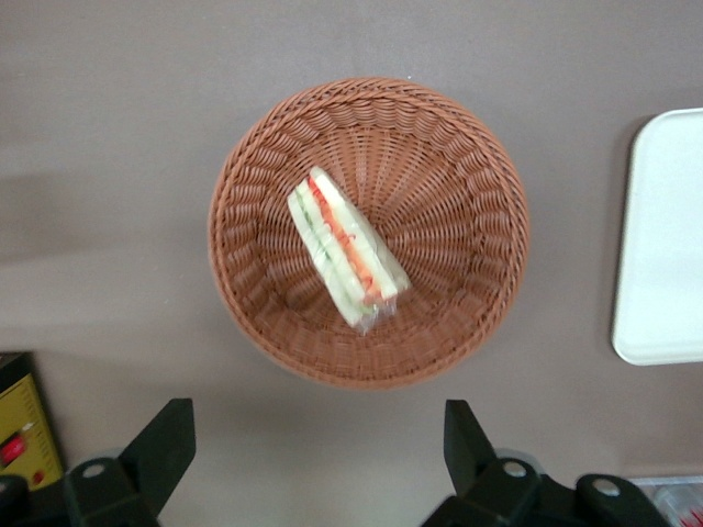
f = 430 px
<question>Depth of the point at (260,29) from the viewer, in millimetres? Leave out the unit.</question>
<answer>386</answer>
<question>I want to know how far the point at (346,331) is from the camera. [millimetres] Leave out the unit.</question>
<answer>462</answer>
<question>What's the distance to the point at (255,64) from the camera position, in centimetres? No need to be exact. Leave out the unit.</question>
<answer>39</answer>
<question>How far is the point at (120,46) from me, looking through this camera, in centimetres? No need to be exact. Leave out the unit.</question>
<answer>39</answer>
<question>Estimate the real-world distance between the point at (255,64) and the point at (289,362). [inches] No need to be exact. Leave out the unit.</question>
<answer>11</answer>
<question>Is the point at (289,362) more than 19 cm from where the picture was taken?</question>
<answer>Yes.</answer>
